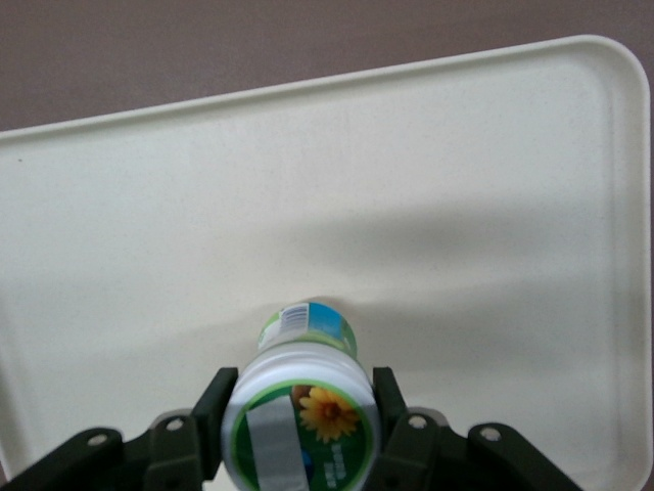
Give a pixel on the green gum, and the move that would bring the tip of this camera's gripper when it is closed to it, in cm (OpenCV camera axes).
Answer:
(301, 404), offset (0.0, -0.3, -3.0)

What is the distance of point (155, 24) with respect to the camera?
0.205m

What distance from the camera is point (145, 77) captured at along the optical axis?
0.210 m

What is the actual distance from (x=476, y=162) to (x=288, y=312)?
5.01 inches

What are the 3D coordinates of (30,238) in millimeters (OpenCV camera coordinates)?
(-173, -4, 224)

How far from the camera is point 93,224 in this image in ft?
0.728

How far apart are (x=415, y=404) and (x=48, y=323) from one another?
0.225 m

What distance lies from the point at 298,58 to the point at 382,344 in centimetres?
16.5

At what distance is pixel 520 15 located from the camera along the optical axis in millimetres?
200

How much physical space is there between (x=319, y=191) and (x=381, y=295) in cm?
6.8

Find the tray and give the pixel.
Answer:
[460,205]

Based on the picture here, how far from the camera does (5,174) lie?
0.218 meters

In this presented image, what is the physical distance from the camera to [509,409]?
23.6 cm

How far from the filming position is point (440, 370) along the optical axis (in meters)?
0.233

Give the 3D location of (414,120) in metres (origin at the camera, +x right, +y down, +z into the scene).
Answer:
(0.044, -0.067, 0.208)

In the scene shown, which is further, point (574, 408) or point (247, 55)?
point (574, 408)

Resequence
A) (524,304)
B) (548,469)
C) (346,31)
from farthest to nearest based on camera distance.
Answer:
(524,304), (346,31), (548,469)

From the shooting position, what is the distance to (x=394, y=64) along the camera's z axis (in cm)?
20.5

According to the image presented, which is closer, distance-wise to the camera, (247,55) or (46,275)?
(247,55)
